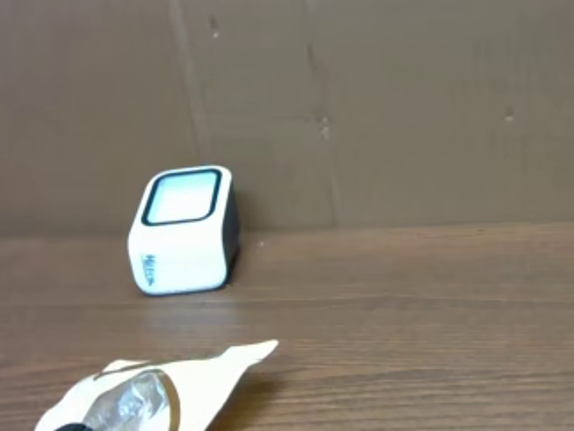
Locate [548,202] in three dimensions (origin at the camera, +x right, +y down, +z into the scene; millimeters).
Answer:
(271, -15, 561)

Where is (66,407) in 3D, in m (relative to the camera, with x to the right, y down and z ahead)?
(-0.140, 0.124, 0.389)

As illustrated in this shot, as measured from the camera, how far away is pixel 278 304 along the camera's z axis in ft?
1.68

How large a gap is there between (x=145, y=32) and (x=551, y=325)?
1.632 ft

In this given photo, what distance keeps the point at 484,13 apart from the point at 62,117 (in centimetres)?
48.5

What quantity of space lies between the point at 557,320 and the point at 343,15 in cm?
34.9

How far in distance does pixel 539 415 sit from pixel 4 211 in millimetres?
708

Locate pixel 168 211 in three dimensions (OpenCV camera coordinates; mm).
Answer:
(-110, -4, 579)

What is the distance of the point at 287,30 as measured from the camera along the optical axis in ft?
1.93

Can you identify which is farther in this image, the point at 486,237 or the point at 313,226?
the point at 313,226

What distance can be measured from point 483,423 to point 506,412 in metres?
0.02

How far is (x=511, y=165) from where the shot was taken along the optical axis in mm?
561

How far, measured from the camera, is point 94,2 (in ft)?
2.12

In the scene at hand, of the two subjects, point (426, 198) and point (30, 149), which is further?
point (30, 149)

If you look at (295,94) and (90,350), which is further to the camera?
(295,94)

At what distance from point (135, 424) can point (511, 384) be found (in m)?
0.23

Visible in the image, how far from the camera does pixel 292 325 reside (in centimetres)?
47.6

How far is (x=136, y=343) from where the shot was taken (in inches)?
19.55

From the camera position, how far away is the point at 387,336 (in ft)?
1.43

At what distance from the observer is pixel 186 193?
0.60 meters

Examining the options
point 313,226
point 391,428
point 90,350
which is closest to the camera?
point 391,428

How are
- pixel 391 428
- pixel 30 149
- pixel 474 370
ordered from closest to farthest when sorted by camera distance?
pixel 391 428, pixel 474 370, pixel 30 149

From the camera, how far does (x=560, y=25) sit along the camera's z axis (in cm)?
49.9
